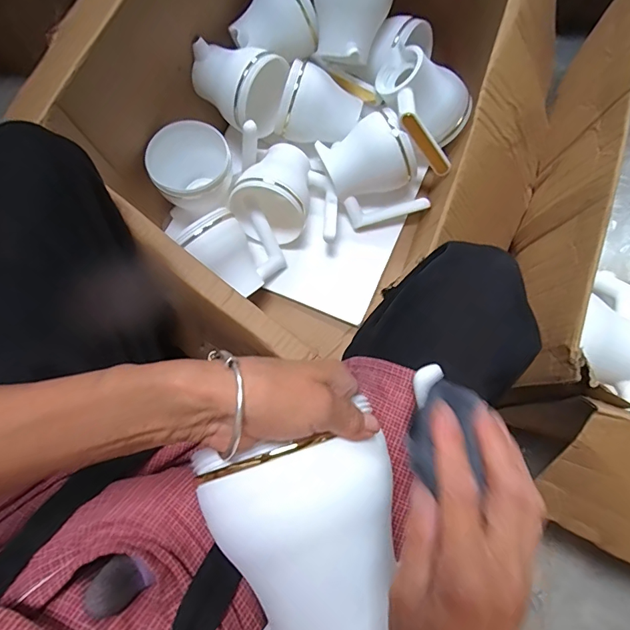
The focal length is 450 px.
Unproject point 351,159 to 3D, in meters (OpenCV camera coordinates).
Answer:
(0.063, -0.272, 0.780)

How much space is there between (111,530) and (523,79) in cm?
67.3

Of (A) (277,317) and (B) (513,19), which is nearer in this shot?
(B) (513,19)

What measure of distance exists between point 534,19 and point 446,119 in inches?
7.42

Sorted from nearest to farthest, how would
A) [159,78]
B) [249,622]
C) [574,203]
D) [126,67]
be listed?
[249,622], [574,203], [126,67], [159,78]

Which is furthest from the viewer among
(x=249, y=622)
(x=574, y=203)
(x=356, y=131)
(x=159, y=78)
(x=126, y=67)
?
(x=356, y=131)

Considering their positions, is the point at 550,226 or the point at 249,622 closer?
the point at 249,622

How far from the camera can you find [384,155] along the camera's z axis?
75.6 cm

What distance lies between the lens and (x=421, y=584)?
21.9cm

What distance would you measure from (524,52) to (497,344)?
1.462ft

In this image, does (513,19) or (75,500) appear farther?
(513,19)

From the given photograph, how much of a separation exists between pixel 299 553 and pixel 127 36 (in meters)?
0.681

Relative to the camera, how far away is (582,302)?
44.5 cm

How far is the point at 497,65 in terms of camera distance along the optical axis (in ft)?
1.801

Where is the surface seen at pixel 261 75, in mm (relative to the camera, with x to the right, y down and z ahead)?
(-91, -404, 753)

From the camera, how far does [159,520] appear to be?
317 mm

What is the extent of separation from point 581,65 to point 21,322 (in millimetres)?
823

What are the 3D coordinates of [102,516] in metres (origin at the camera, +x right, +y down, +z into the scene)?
(-0.149, 0.141, 0.311)

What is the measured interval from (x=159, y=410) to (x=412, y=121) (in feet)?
2.174

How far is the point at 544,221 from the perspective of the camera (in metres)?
0.587

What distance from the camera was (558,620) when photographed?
66.4cm

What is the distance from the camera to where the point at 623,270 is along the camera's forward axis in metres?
0.644

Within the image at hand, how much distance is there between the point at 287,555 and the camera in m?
0.260
